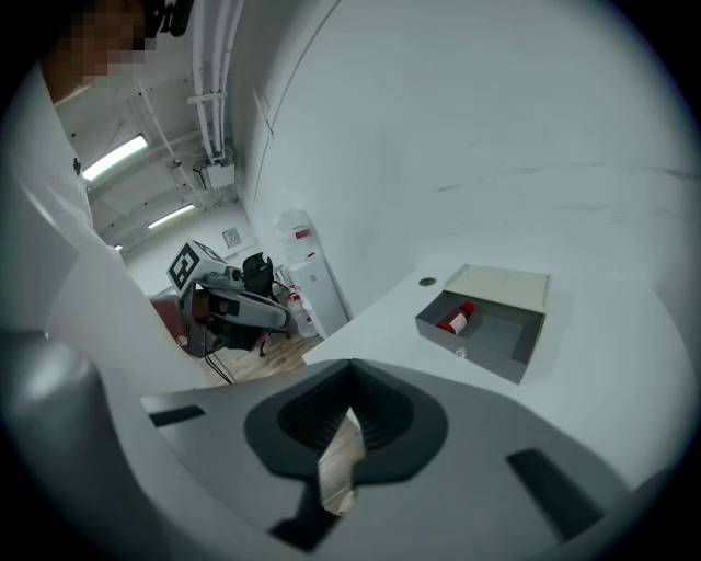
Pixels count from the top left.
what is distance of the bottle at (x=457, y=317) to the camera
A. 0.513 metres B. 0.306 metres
B
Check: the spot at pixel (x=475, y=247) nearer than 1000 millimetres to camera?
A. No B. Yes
B
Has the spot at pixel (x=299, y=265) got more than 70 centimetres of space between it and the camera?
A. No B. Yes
B
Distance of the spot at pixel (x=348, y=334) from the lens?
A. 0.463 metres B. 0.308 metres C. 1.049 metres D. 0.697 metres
A
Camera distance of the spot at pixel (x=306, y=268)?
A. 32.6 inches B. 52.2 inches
B
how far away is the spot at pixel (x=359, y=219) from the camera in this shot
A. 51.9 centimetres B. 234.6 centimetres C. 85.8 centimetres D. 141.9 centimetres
C
